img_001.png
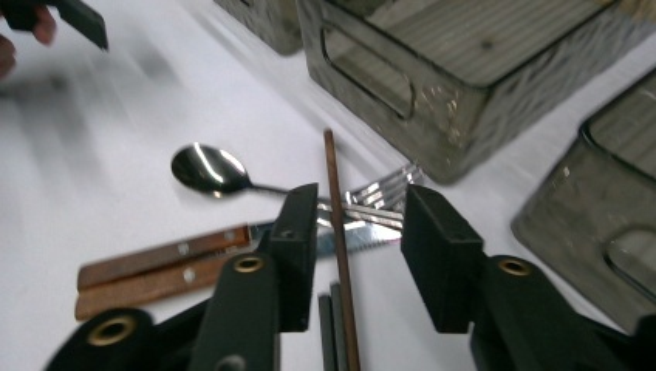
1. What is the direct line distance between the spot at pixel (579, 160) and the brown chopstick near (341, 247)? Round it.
11 centimeters
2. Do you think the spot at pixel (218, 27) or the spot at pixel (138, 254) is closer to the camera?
The spot at pixel (138, 254)
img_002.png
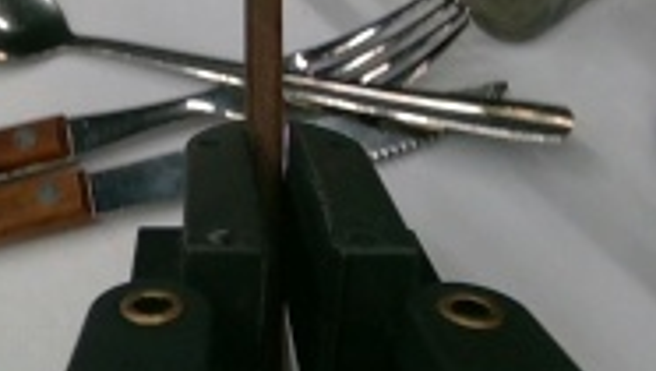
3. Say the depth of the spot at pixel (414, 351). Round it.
7 centimeters
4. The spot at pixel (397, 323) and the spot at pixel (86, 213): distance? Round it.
12 centimeters
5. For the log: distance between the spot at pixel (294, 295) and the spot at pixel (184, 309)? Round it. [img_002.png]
2 centimeters
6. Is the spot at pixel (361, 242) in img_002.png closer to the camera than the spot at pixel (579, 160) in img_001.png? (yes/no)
Yes
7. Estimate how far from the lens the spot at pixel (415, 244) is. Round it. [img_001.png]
9 centimeters
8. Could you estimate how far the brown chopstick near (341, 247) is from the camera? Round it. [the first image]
18 centimeters
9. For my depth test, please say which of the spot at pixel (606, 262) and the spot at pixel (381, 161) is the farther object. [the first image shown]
The spot at pixel (381, 161)
